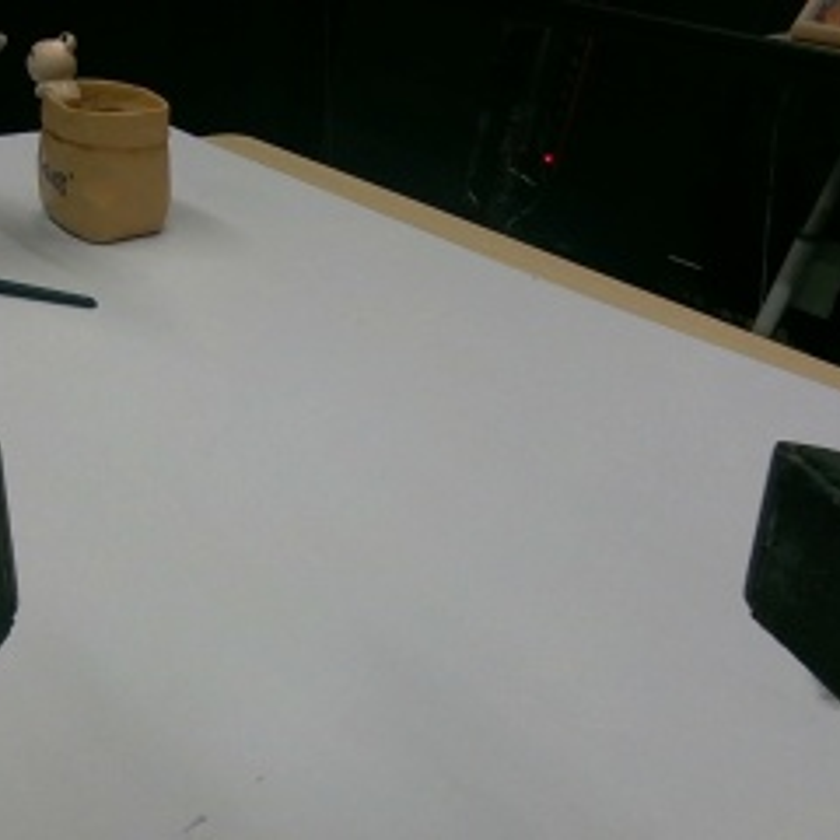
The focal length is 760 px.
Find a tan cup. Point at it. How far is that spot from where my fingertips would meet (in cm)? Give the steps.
Where the fingertips would meet: at (373, 463), depth ≈ 11.2 cm
Tan cup: at (103, 162), depth ≈ 42.5 cm
Ahead = object depth - fingertip depth = 42.5 - 11.2 = 31.3 cm
Right of the fingertips ≈ -12.6 cm
Down from the fingertips ≈ -15.0 cm
Total distance = sqrt(ahead^2 + right^2 + down^2) = sqrt(31.3^2 + (-12.6)^2 + (-15.0)^2) = 36.9 cm
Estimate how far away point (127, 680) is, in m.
0.210
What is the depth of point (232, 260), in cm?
45.4
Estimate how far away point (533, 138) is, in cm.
195.5
